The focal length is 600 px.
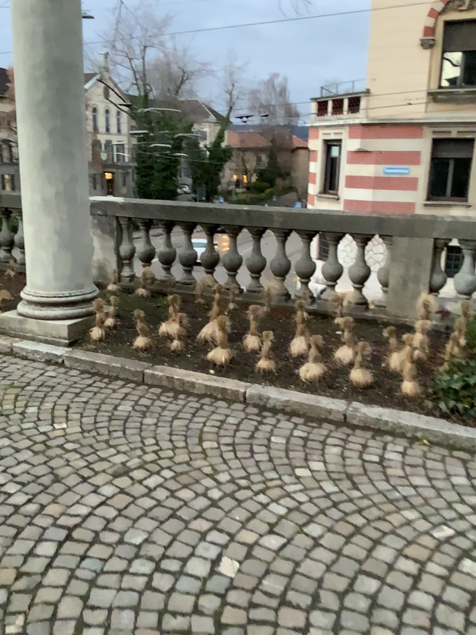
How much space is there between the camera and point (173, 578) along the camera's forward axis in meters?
2.32

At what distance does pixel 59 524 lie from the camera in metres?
2.62

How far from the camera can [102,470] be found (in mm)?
3074

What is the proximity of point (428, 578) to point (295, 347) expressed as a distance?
2.35 m

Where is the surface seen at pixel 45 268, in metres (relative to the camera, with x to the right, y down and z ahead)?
(-1.59, -0.40, 4.92)

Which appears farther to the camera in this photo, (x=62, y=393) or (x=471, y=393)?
(x=62, y=393)

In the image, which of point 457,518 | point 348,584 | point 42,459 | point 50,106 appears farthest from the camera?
point 50,106

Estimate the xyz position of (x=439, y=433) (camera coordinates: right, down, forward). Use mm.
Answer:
(1193, 684, 3580)

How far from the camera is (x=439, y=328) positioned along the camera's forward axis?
4521 millimetres

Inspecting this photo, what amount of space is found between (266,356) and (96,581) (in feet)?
7.88

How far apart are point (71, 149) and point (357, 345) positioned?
2.70 metres

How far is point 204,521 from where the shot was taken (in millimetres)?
2677

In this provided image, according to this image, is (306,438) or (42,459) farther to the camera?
(306,438)

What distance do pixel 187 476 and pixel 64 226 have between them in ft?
8.55

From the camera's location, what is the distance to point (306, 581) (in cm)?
234

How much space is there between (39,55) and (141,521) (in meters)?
3.55

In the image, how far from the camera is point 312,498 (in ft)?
9.49

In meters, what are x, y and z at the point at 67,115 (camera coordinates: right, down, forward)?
(-1.32, -1.57, 4.60)

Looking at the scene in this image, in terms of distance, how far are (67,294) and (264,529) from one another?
2.99 m

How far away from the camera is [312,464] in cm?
322

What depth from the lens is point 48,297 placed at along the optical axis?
4.93m

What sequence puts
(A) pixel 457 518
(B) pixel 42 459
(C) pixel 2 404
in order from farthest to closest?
1. (C) pixel 2 404
2. (B) pixel 42 459
3. (A) pixel 457 518
